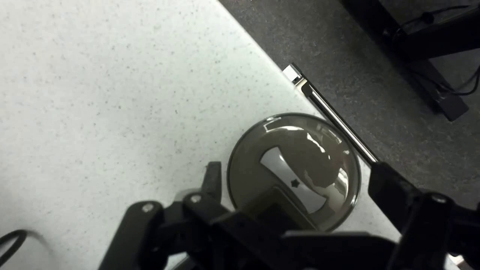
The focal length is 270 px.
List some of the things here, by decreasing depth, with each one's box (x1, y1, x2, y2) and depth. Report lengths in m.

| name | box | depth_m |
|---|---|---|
| black cable | [392, 5, 472, 42] | 0.971 |
| black metal stand | [341, 0, 480, 121] | 0.913 |
| black cable | [0, 230, 27, 267] | 0.272 |
| dark glass lid | [227, 113, 360, 231] | 0.227 |

